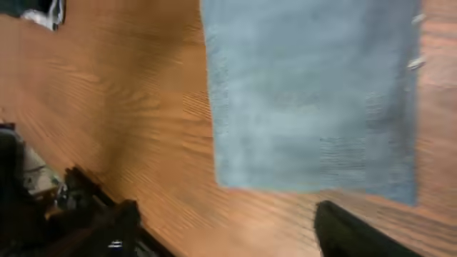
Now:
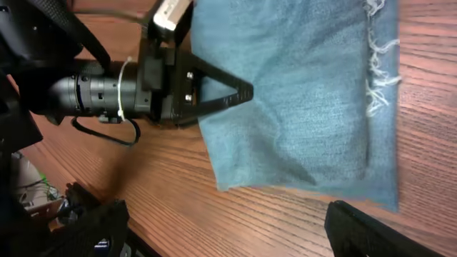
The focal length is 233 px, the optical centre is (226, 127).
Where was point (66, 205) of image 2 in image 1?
[64, 190]
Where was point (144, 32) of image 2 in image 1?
moved
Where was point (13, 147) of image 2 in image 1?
moved
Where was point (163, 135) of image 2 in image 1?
[164, 118]
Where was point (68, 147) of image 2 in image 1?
[66, 130]
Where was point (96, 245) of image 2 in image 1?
on the gripper
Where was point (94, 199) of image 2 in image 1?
[92, 184]
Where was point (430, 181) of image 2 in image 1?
out of view
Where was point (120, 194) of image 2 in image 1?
[118, 180]
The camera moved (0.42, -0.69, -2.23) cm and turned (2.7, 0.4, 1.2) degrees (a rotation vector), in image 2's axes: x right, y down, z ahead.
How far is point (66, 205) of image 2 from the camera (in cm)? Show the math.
Same point in image 1: (64, 190)
Lens distortion: small
With the camera's turn undone = (64, 190) rotated by (-2.7, -0.4, -1.2) degrees = (61, 206)
Disparity in x = 61 − 66 = -5 px, too small to triangulate
Depth ≈ 48.5 cm
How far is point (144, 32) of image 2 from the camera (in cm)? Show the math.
Same point in image 1: it moved, so can't triangulate
Depth ≈ 21.6 cm
